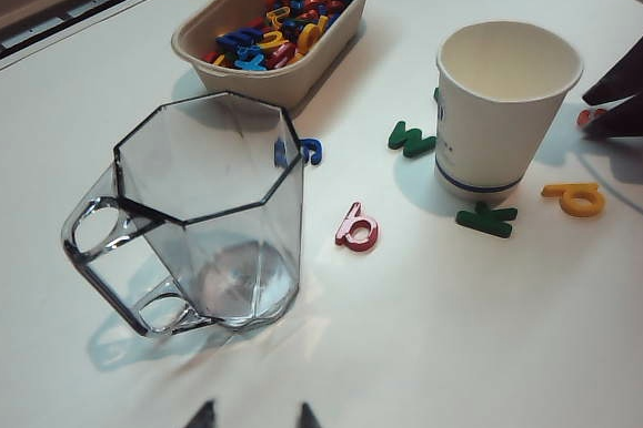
- the white paper cup seen at [509, 73] - width (m): 0.065
